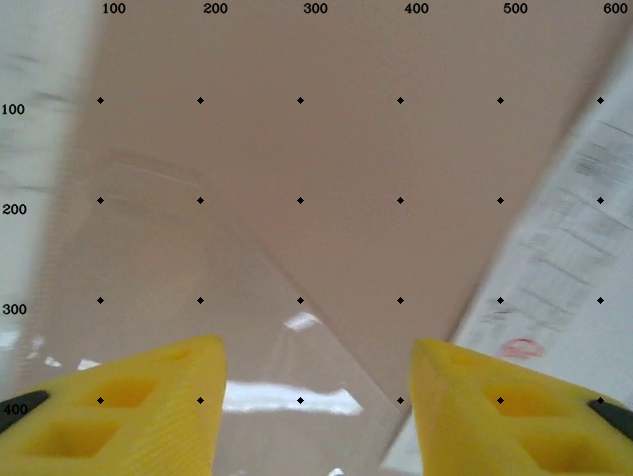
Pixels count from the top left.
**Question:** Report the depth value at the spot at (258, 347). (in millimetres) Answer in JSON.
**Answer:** {"result_mm": 142}

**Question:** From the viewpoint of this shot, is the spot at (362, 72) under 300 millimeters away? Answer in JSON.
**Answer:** {"result": true}

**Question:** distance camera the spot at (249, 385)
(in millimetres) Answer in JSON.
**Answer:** {"result_mm": 145}

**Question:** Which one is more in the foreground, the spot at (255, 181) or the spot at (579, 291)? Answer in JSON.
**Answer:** {"result": "spot at (255, 181)"}

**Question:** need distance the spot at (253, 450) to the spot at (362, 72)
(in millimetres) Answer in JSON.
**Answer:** {"result_mm": 146}

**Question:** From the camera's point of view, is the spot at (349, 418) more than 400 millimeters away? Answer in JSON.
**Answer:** {"result": false}

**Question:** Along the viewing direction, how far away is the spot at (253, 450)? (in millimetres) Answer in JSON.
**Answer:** {"result_mm": 152}

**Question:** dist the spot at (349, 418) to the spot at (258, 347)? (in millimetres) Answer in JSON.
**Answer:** {"result_mm": 54}

